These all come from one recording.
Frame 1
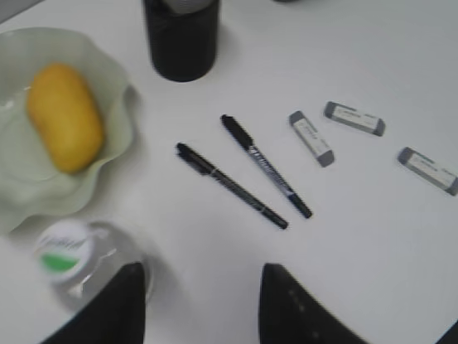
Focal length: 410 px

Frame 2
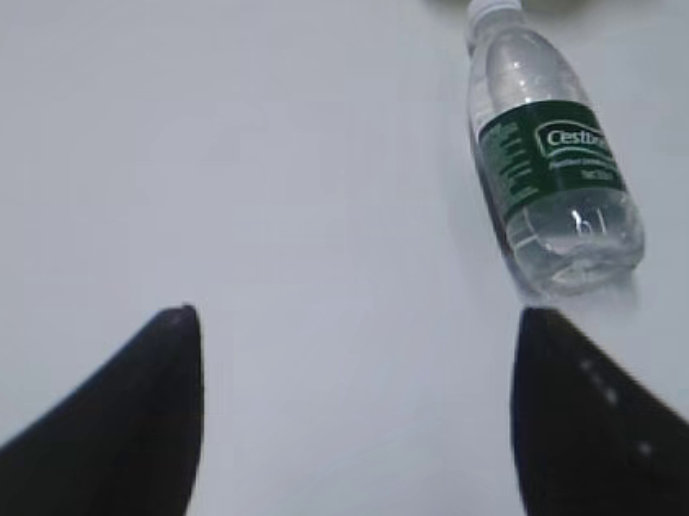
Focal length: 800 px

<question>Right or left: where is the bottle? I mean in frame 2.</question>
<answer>Right.</answer>
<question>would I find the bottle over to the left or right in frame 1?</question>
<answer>Left.</answer>
